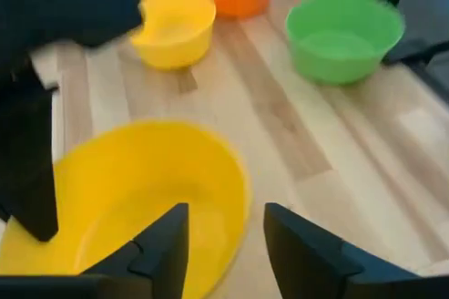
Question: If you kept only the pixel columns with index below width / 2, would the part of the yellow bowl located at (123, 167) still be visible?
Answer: yes

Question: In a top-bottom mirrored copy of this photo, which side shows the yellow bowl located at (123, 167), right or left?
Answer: left

